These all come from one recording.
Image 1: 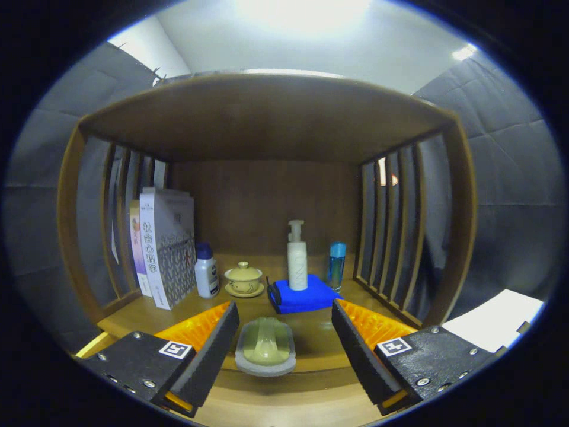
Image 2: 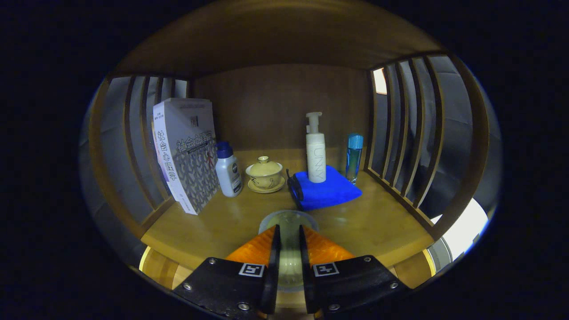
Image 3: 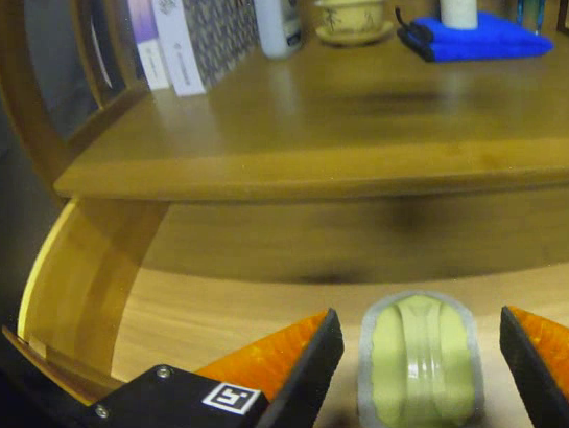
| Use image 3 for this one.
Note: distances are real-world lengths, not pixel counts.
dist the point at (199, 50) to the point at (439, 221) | 11.1 in |
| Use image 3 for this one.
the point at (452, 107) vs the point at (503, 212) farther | the point at (503, 212) |
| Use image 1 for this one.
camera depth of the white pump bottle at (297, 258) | 16.5 in |
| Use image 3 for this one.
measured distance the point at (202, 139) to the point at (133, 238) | 6.7 in |
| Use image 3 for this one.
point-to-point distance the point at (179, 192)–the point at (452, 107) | 7.4 in |
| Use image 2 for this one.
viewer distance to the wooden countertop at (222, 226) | 8.6 in |
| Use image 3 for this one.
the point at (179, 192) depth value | 8.0 in |
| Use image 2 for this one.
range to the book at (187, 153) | 8.9 in |
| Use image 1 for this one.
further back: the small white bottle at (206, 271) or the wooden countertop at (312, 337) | the small white bottle |
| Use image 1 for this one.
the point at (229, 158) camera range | 18.6 in |
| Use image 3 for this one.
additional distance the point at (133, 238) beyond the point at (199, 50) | 2.2 in |
